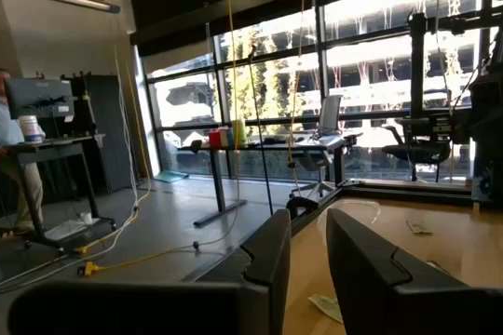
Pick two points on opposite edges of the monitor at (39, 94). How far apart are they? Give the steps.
Physical size ≈ 29.7 cm
Edge pixels: (39, 79), (40, 116)
Size in the image = √((40 − 39)² + (116 − 79)²) = 37 px
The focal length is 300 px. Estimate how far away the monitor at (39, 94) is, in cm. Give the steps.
Distance from the camera = focal length × physical size ÷ size in the image = 300 × 29.7 ÷ 37 = 240.8 cm
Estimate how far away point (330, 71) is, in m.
3.144
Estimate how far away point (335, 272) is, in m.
0.090
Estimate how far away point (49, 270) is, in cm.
221.5
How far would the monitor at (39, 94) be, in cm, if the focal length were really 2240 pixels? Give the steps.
Distance from the camera = focal length × physical size ÷ size in the image = 2240 × 29.7 ÷ 37 = 1798.1 cm
